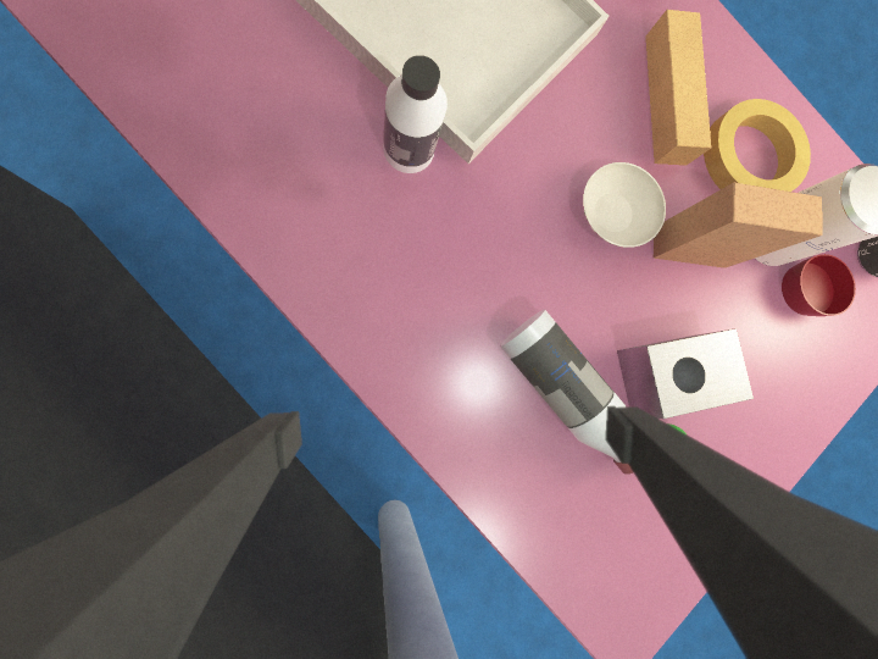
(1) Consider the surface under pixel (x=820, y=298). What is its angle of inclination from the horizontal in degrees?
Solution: About 0 deg.
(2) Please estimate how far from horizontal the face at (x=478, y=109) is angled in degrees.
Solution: About 0 deg.
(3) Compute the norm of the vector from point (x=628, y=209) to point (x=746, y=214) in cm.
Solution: About 13.0 cm.
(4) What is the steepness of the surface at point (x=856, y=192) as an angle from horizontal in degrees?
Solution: About 0 deg.
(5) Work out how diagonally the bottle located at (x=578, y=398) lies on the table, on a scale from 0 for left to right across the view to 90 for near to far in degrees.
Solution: About 50 deg.
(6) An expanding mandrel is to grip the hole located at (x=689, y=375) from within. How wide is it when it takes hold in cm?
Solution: About 3.4 cm.
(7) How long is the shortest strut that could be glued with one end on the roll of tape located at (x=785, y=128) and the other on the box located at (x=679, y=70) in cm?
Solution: About 2.3 cm.
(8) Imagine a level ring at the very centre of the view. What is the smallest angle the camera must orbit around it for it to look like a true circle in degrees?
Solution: About 11 deg.
